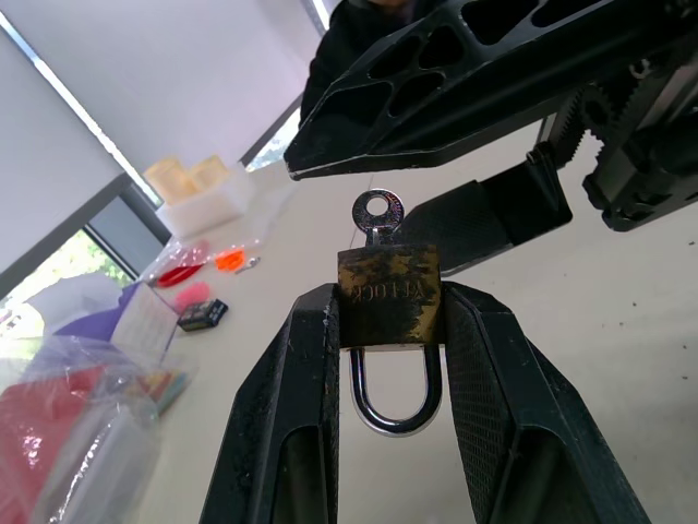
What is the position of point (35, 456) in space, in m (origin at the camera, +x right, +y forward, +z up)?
(-0.203, 0.277, -0.125)

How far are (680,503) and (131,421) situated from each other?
30.6 centimetres

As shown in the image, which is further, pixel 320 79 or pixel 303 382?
pixel 320 79

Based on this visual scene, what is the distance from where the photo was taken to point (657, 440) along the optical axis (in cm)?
17.4

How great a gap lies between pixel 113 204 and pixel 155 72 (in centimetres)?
32.3

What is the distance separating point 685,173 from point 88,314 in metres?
0.421

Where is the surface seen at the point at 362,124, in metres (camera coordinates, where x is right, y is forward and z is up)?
(0.003, 0.082, 0.027)

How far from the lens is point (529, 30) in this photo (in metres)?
0.068

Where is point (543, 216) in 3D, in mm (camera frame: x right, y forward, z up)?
(55, 122, 14)

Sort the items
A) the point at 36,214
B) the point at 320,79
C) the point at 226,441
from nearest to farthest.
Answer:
1. the point at 226,441
2. the point at 36,214
3. the point at 320,79

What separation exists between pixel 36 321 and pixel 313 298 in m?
0.406

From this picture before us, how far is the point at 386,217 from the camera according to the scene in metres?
0.102

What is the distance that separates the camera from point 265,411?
0.204 feet

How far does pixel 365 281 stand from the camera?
9.5cm

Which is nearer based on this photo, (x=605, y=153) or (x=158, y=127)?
(x=605, y=153)

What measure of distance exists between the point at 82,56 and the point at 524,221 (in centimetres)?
98.9

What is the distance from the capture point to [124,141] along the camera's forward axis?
88.1 cm

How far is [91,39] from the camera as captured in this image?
0.846 metres

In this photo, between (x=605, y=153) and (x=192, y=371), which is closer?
(x=605, y=153)

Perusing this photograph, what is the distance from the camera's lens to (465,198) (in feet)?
0.415

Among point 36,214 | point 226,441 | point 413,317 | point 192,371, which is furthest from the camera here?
point 36,214

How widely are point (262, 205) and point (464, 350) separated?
1.838ft

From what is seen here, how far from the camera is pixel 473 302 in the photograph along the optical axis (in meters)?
0.081
